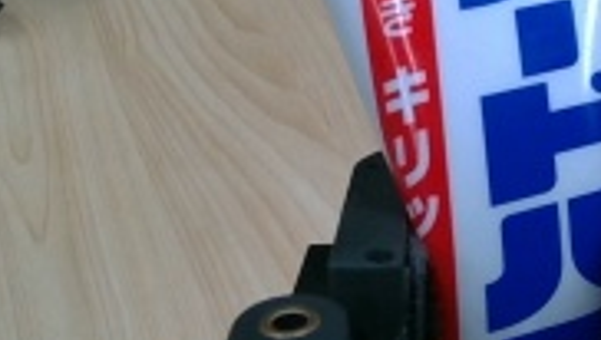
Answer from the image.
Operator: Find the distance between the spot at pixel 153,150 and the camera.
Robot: 14.1 inches
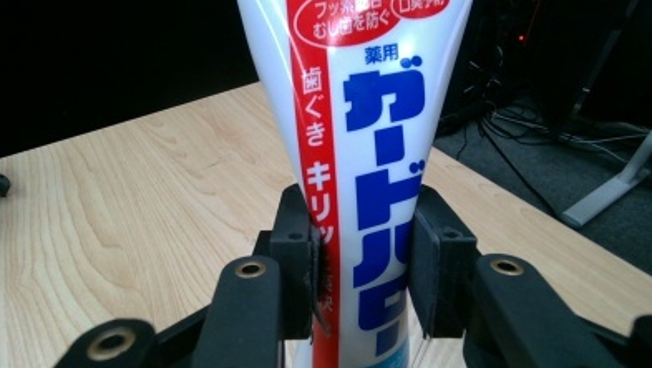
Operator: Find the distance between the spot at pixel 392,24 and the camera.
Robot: 2.7 inches
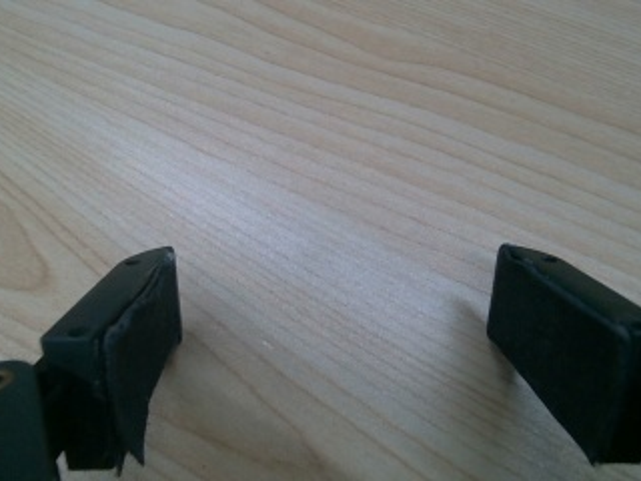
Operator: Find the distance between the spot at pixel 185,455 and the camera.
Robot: 3.7 inches
